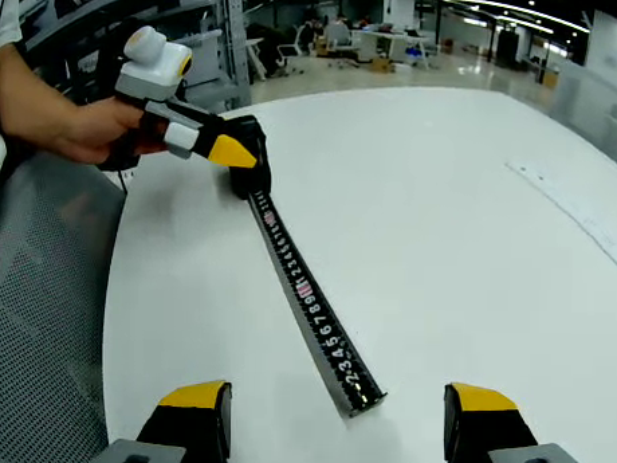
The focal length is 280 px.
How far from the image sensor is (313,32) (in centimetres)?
445.5

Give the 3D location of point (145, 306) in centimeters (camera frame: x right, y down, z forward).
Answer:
(-14.8, 6.5, 22.0)

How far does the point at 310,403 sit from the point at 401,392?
6.0 centimetres

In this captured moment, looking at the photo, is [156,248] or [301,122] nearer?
[156,248]

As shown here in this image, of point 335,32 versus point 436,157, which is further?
point 335,32

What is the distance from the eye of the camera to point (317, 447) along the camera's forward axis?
136 mm

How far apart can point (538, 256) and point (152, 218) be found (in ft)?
1.484

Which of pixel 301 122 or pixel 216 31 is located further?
pixel 216 31

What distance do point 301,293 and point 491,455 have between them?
18.4 cm

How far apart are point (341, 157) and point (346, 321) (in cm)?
25.3

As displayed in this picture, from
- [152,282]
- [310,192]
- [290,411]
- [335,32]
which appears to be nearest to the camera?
[290,411]

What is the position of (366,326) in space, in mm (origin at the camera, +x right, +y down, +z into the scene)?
(41, 69, 194)

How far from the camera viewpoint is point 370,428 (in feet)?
0.464

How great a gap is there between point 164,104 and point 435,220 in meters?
0.313

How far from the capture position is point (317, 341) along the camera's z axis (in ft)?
0.624

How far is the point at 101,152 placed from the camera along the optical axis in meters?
0.249

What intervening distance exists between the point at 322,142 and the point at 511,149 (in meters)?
0.324

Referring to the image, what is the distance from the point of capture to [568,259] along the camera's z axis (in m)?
0.210

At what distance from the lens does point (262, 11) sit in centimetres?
413.6

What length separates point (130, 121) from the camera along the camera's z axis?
0.793ft

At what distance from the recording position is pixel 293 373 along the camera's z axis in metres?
0.174

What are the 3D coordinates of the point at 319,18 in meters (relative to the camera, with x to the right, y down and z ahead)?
(0.095, -4.205, 4.452)

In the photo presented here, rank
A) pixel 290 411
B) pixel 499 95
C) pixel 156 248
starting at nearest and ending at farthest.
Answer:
pixel 290 411
pixel 156 248
pixel 499 95
